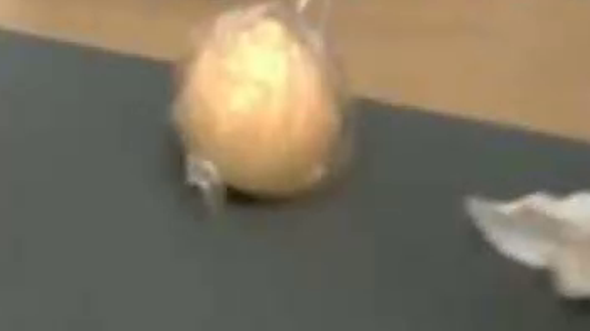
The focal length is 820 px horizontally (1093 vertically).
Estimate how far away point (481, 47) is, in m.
0.55
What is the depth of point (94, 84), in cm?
51.4
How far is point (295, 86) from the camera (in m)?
0.38
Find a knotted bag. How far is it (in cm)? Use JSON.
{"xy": [261, 105], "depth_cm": 37.4}
